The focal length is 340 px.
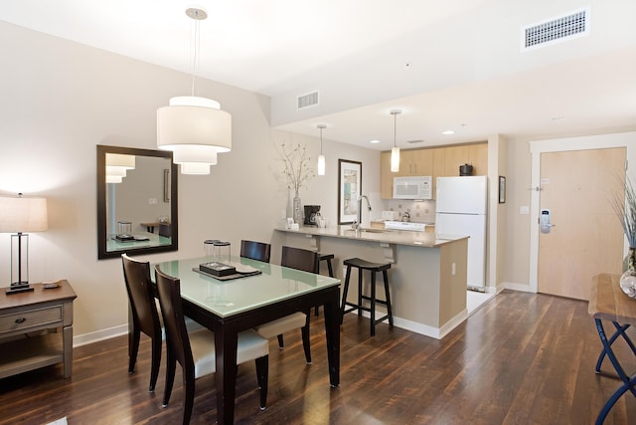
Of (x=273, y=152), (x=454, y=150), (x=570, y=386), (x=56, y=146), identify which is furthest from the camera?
(x=454, y=150)

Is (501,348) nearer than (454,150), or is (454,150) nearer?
(501,348)

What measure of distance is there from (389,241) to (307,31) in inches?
79.1

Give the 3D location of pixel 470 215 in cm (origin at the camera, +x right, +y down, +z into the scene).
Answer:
(218, 4, 489)

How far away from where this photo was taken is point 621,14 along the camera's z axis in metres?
2.04

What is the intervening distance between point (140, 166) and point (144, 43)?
1.10 m

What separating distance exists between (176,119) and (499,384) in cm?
278

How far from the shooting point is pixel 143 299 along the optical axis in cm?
220

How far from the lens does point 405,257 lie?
3.49m

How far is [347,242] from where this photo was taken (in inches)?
158

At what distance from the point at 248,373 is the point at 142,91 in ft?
9.05

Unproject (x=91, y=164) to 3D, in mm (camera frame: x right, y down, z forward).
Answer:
(-2001, -422, 3033)

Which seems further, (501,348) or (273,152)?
(273,152)

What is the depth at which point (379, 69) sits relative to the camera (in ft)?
10.4

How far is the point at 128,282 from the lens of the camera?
7.82ft

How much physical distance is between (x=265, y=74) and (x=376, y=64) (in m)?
1.20

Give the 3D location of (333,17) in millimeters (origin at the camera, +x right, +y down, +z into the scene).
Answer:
(114, -1439, 2533)

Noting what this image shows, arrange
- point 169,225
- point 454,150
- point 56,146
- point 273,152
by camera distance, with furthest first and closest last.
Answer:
point 454,150 → point 273,152 → point 169,225 → point 56,146

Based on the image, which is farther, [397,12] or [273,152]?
[273,152]

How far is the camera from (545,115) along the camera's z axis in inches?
144

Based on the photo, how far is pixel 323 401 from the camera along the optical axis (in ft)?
7.23

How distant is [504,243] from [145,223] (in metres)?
4.78

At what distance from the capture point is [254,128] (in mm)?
4270
